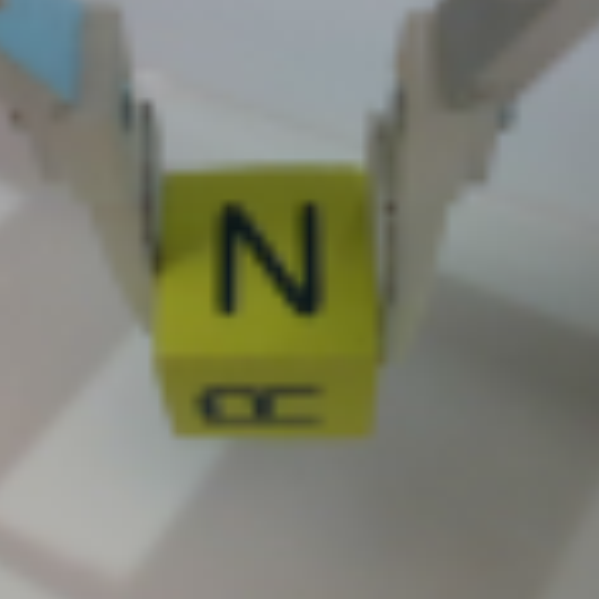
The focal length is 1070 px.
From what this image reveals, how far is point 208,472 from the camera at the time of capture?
296 millimetres

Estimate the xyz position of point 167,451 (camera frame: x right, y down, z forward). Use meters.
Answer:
(-0.037, 0.043, 0.301)

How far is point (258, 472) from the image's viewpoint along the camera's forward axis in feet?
0.967

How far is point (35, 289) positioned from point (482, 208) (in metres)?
0.155

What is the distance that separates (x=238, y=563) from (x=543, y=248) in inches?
6.05

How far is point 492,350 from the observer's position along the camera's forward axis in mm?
324

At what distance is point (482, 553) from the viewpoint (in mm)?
273

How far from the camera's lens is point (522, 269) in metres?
0.351

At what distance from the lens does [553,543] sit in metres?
0.275

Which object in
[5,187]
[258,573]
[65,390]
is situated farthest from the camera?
[5,187]

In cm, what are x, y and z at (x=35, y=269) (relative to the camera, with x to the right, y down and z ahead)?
(-8.9, -1.0, 36.2)

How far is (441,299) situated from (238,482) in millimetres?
94

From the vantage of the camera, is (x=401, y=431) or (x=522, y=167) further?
(x=522, y=167)

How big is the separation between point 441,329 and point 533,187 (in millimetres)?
72

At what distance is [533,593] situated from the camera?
26.5 cm

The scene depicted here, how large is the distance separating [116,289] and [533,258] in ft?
0.453

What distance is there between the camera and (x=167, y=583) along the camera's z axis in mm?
271

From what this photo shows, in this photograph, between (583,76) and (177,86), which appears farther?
(177,86)

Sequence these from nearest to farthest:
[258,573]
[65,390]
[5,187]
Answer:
[258,573] → [65,390] → [5,187]

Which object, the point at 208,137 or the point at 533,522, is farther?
the point at 208,137

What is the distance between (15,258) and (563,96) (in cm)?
19.0

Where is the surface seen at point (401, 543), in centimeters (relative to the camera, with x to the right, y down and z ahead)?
(2.6, 6.3, 27.6)

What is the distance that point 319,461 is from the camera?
29.6cm
